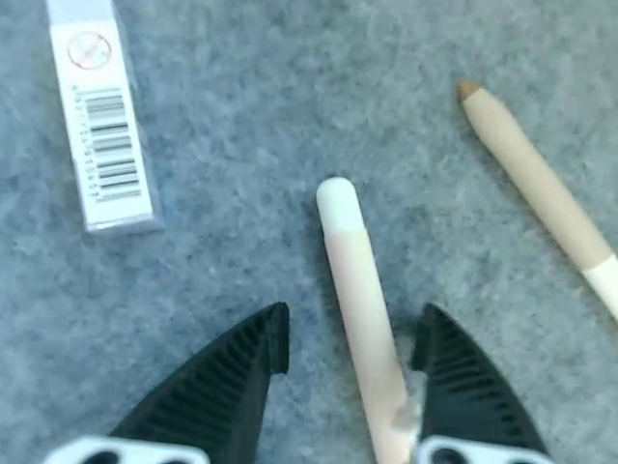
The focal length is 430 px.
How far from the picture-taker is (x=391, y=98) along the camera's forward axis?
0.129 meters

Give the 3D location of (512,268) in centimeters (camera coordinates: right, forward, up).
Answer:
(5.7, 13.1, -1.1)

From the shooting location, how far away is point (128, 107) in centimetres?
11.3

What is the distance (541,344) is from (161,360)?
107mm

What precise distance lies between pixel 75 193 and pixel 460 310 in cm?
10.9

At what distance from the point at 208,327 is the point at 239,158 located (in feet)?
0.152

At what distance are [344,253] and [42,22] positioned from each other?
101 mm

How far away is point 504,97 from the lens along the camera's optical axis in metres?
0.137

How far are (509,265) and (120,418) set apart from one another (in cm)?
11.5

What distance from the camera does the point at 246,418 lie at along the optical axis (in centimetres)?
9.3

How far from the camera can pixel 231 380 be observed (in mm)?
95

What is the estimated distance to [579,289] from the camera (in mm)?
134

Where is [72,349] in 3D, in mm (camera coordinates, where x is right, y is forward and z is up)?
(-62, 109, -29)

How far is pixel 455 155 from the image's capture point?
0.434 ft

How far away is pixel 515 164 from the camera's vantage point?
13.0 centimetres

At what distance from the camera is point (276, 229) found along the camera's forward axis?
0.121 m

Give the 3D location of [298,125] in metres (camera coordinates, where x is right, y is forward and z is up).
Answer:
(-0.006, 0.124, 0.031)

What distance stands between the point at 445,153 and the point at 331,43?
4.7 cm
